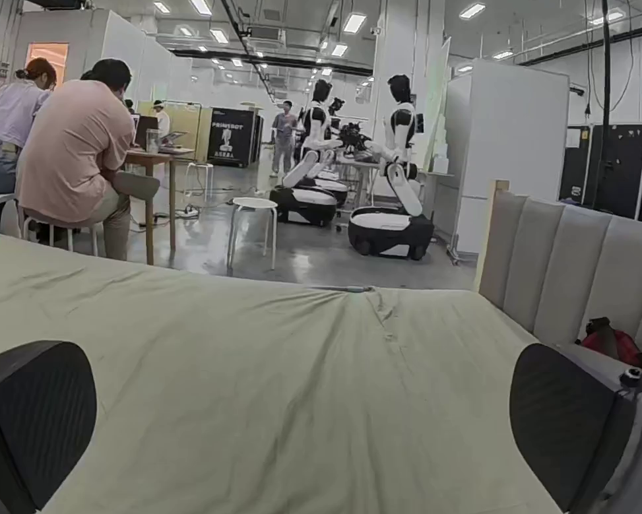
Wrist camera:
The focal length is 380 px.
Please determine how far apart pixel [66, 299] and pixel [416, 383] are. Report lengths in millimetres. The estimated distance from pixel [416, 383] to pixel [66, 299] is 782 millimetres.
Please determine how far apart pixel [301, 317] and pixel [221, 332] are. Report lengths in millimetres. The estimated distance from pixel [221, 332] to pixel [301, 317] is 208 millimetres.
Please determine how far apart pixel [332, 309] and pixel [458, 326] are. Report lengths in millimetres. The estimated distance from pixel [458, 326] to pixel [332, 309] is 332 millimetres.
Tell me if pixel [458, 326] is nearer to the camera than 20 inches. No.
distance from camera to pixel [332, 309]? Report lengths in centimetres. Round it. The distance from the camera to pixel [332, 309] is 99 centimetres.
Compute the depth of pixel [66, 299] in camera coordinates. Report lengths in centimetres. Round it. In this image, the depth of pixel [66, 299] is roughly 76 centimetres.
